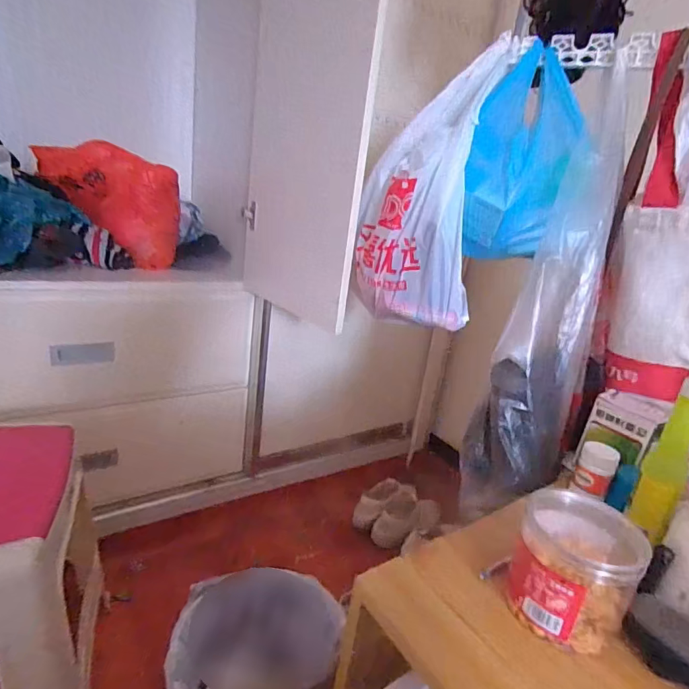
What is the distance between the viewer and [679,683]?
35.8cm

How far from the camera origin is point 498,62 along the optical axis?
2.145 ft

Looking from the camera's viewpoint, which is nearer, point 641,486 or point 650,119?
point 641,486

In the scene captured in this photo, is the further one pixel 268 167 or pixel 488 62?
pixel 268 167

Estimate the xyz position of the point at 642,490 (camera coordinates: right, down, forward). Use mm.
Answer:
(346, 169, 516)

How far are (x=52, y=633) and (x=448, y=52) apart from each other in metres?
1.410

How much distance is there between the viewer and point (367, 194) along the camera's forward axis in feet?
2.404

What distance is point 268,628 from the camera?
742 millimetres

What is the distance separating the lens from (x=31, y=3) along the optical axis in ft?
3.698

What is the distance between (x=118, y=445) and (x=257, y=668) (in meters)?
0.573

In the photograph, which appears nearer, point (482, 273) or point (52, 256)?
point (52, 256)

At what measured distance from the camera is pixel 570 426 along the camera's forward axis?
65.8 cm

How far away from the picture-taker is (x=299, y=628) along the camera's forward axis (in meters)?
0.744

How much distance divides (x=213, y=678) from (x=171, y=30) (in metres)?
1.759

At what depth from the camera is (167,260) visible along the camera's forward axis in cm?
106.4

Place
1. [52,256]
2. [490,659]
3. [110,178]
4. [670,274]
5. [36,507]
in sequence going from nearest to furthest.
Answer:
[490,659] < [670,274] < [36,507] < [52,256] < [110,178]

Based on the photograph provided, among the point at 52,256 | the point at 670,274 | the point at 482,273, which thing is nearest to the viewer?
the point at 670,274

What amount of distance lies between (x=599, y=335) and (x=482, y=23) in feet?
2.970

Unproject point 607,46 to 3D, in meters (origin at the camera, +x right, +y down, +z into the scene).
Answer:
(0.372, -0.421, 0.628)

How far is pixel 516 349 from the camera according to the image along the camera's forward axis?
2.076ft

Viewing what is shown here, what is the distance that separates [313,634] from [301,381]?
597 millimetres

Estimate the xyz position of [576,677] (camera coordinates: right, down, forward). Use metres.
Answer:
(0.187, 0.268, 0.358)

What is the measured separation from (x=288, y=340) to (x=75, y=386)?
46.4 centimetres
